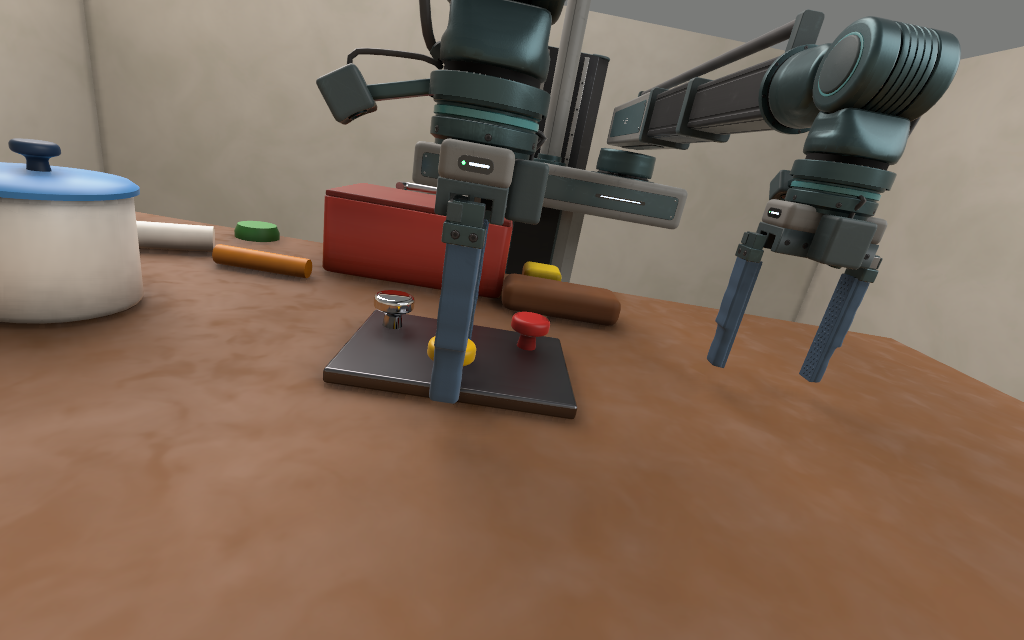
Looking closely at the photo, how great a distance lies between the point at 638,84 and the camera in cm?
240.3

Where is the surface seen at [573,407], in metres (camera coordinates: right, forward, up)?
(0.044, 0.325, -0.062)

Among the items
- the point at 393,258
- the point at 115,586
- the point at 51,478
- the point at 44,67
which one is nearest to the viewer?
the point at 115,586

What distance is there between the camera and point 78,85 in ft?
7.610

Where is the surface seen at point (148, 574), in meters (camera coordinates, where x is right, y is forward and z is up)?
(-0.137, 0.172, -0.096)

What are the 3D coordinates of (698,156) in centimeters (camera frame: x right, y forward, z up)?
(102.7, 252.4, 90.0)

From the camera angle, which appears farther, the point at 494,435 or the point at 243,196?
the point at 243,196

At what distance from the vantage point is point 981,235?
6.018 feet

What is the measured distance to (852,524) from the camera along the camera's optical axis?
273 mm

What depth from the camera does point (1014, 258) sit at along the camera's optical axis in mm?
1705

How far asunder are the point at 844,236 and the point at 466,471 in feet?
1.058

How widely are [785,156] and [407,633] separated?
2.995 m

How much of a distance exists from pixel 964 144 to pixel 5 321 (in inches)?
114.87

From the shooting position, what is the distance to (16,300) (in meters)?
0.314

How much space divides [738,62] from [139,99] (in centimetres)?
314.5

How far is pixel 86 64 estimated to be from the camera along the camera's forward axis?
2344 millimetres

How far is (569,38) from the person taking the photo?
1037 mm

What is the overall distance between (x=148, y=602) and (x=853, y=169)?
46.6 cm

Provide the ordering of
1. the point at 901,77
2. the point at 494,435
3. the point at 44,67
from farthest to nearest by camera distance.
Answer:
the point at 44,67
the point at 901,77
the point at 494,435

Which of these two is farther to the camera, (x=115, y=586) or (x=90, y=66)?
(x=90, y=66)

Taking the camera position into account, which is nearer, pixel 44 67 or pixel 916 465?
pixel 916 465

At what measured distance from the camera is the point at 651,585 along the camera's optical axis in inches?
8.14

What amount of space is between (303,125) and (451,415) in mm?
2660
